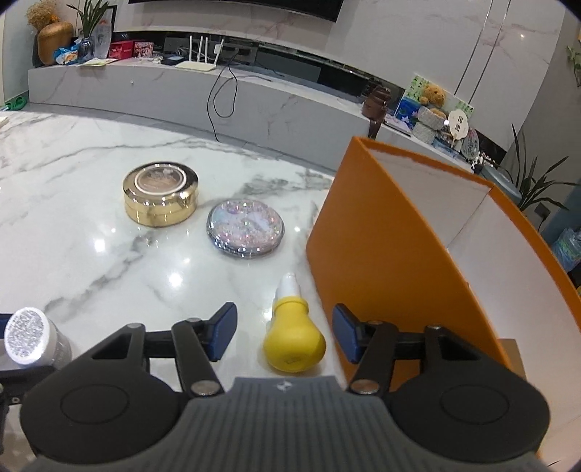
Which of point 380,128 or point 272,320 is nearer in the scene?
point 272,320

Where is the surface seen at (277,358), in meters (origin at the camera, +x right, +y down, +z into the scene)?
(-0.005, 0.068, 0.151)

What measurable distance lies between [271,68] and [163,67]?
0.57 m

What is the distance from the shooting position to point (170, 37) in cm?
111.3

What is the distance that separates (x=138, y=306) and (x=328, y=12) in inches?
52.01

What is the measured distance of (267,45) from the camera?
1.13 m

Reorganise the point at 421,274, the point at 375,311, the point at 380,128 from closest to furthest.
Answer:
the point at 421,274, the point at 375,311, the point at 380,128

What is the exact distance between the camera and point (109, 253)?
7.45 inches

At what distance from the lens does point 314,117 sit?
3.612ft

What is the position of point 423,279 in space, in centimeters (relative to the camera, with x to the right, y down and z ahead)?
(6.3, 1.6, 11.4)

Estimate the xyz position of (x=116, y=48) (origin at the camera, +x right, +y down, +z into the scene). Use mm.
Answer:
(-1053, -1210, 1097)

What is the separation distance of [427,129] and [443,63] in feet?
1.27

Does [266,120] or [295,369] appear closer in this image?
[295,369]

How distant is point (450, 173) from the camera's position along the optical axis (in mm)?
219

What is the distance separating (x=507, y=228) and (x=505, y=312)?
0.10 metres

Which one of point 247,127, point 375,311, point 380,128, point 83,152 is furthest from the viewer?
point 247,127

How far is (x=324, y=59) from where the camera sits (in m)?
1.14

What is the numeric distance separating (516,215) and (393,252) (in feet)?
0.70

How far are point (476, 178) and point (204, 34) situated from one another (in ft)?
5.00

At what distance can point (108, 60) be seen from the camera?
1.09 m

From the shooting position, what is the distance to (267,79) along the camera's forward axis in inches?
45.18

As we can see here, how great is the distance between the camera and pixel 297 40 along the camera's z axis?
1075 mm

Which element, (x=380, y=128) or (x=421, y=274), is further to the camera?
(x=380, y=128)
